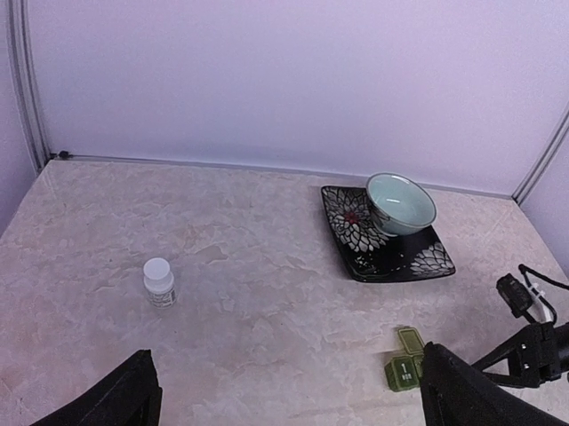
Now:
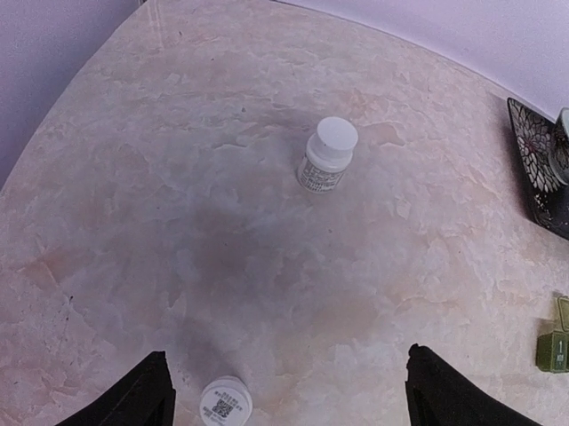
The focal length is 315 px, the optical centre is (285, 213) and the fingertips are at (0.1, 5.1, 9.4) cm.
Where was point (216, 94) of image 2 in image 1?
[92, 251]
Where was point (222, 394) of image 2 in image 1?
out of view
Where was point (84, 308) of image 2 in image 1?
[30, 404]
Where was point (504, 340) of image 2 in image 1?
[344, 377]
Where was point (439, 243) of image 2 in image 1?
[262, 322]
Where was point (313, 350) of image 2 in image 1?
[177, 410]
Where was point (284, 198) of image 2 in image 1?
[142, 316]
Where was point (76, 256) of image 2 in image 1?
[20, 371]
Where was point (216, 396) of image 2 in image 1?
out of view
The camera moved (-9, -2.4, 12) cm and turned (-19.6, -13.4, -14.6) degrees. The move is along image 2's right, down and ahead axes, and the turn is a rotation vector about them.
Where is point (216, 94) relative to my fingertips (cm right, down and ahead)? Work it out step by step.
Match in image 1: (92, 251)
Lens distortion: too large to triangulate
Estimated depth: about 27.5 cm
Right of the camera: about -6.5 cm
Down from the camera: about -11.1 cm
Offset = (right, down, depth) - fingertips = (-6.5, -11.1, 27.5) - (0.1, 5.1, 9.4) = (-6.6, -16.2, 18.1) cm
Between the fingers? no
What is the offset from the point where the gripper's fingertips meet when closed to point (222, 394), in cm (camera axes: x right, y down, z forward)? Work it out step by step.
Match in image 1: out of view, so can't triangulate
Estimated depth: about 13.7 cm
Right of the camera: about -3.2 cm
Down from the camera: about 9.0 cm
Offset = (right, down, depth) - fingertips = (-3.2, 9.0, 13.7) - (0.1, 5.1, 9.4) = (-3.3, 3.9, 4.3) cm
Between the fingers? no
